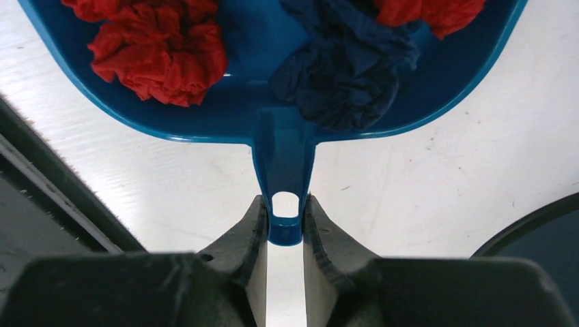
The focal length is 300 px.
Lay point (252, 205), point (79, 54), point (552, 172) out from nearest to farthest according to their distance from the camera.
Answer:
point (79, 54) → point (252, 205) → point (552, 172)

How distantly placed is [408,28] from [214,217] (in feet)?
0.617

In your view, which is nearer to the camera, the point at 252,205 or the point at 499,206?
the point at 252,205

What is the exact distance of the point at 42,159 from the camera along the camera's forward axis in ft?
0.568

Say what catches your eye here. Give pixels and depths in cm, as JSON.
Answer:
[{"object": "dark blue scrap", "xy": [345, 75], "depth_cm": 9.2}, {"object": "blue dustpan", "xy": [287, 139], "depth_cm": 10.4}]

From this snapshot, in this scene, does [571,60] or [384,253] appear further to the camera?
[384,253]

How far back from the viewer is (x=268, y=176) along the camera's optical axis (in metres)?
0.115

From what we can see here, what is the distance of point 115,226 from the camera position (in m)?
0.217

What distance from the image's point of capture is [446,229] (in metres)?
0.308

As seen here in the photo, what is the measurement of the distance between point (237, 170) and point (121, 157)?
71 mm

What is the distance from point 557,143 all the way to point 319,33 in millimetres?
277

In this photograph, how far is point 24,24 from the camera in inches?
4.97

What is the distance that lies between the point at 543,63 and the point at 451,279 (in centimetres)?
23.2

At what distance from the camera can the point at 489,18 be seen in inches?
3.19

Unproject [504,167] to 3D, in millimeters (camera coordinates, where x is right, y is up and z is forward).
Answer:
(192, -4, 256)

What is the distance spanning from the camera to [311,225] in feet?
0.355

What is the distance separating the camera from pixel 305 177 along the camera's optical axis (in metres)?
0.112

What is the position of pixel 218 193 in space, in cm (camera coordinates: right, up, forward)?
(-4.9, -2.2, 21.2)
